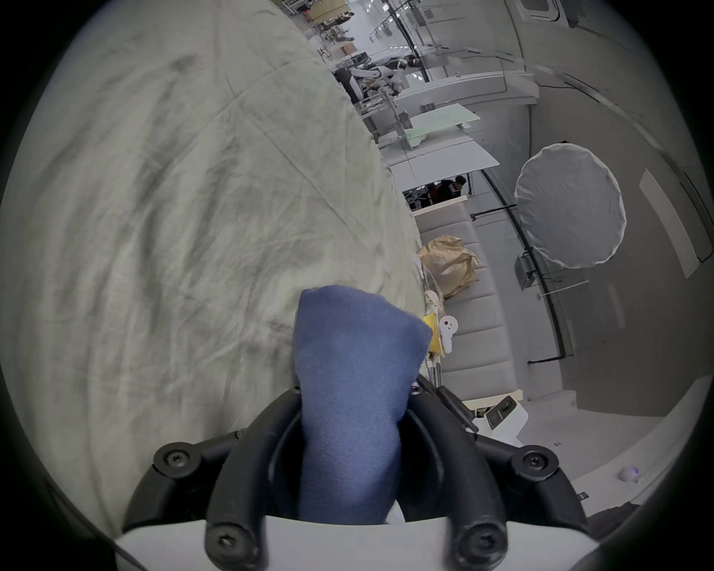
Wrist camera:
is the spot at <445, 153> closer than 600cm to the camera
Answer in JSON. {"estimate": true}
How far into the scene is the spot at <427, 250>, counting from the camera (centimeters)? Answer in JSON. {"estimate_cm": 91.6}
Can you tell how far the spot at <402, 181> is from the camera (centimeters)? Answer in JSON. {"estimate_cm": 279.5}
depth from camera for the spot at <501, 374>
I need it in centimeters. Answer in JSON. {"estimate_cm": 77.3}
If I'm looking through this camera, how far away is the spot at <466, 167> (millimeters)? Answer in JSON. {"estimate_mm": 2407}
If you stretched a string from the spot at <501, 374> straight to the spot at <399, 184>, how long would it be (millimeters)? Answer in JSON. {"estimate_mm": 2711}
